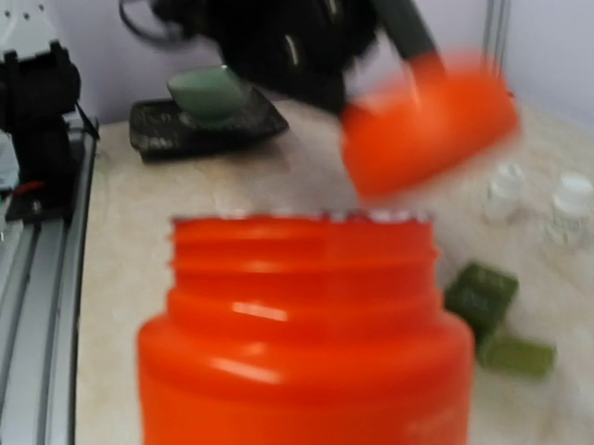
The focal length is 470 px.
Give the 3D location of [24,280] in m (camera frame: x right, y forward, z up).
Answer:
(-0.221, 0.359, -0.048)

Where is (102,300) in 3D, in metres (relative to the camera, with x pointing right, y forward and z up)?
(-0.143, 0.339, -0.059)

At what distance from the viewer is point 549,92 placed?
762 mm

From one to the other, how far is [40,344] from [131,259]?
110 millimetres

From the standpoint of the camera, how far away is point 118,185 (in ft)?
1.64

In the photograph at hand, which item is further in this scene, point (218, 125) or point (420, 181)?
point (218, 125)

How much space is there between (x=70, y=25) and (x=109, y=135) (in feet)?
0.59

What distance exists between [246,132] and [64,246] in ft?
0.93

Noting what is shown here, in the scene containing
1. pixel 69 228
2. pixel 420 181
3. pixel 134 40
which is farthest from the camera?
pixel 134 40

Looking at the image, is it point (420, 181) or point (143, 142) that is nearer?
point (420, 181)

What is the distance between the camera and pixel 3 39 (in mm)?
387

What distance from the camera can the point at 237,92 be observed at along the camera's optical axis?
1.902 ft

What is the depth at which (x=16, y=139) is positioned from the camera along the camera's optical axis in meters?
0.45

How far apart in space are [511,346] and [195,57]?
62.7cm

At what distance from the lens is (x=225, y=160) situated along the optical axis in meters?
0.55

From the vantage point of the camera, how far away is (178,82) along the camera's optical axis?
2.019 ft

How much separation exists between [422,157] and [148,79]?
676 mm

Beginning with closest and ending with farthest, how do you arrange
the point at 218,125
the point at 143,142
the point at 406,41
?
the point at 406,41
the point at 143,142
the point at 218,125

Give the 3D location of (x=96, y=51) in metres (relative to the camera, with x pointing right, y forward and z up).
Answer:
(-0.293, 0.657, 0.257)

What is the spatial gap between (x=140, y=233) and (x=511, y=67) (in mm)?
770

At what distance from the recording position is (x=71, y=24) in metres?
0.62

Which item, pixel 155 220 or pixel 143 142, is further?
pixel 143 142

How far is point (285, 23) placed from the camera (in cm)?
15.2
